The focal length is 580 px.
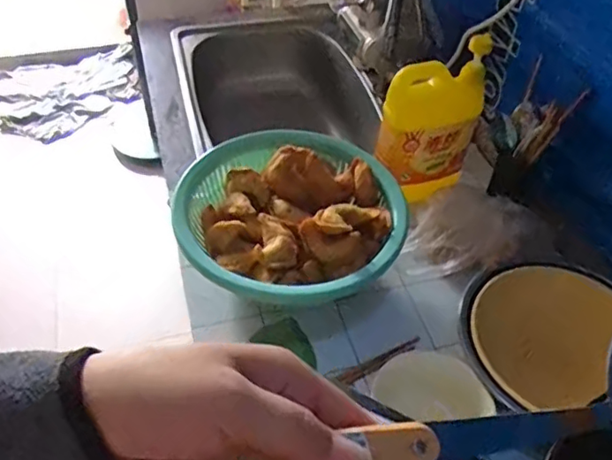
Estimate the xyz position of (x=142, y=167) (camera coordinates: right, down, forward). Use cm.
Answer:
(-59.2, -22.6, 206.6)

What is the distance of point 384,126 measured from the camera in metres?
0.79

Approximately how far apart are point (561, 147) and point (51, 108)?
190.5 centimetres

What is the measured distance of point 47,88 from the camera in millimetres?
2300

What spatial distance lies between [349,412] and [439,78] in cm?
59.5

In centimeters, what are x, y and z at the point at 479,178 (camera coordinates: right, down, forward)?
(27.4, -8.2, 91.8)

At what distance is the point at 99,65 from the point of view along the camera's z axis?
7.489 ft

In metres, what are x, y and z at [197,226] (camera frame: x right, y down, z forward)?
(-0.143, -0.005, 0.755)

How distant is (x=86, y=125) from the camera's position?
2.07 meters

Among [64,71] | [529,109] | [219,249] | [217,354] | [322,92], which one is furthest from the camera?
[64,71]

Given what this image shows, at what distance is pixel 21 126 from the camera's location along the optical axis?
201.7 centimetres

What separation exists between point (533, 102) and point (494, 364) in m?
0.35

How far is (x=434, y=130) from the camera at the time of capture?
794 millimetres

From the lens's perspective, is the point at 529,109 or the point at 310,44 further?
the point at 310,44

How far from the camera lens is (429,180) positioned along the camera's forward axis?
0.84 metres

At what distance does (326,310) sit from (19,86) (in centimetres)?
199.7

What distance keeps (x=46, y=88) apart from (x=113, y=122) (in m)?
0.41

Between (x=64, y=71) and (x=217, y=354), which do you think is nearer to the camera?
(x=217, y=354)

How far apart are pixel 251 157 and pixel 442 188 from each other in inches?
10.91

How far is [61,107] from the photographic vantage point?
210.7 cm

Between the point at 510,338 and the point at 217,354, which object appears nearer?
the point at 217,354

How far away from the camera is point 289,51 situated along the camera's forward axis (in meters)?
1.22

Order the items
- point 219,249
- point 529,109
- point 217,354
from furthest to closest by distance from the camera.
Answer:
1. point 529,109
2. point 219,249
3. point 217,354
